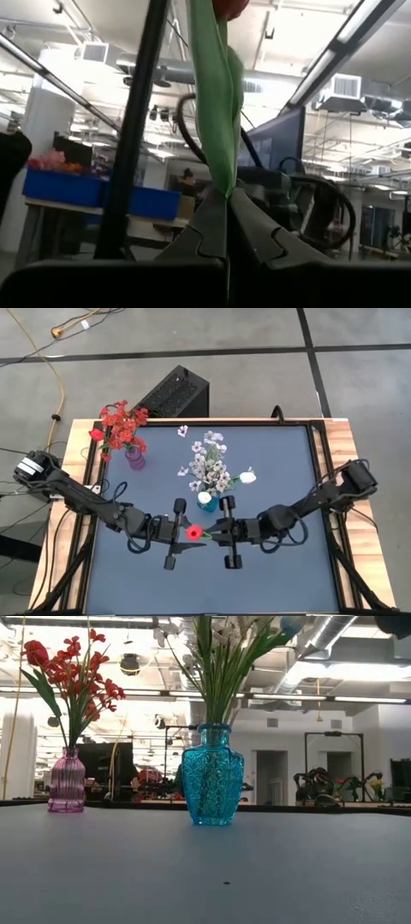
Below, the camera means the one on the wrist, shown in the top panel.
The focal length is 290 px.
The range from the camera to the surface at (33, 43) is 11.3 ft.
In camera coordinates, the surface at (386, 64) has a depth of 10.3 ft.
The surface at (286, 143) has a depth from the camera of 3.0 ft.
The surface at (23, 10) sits 10.0 ft from the camera.
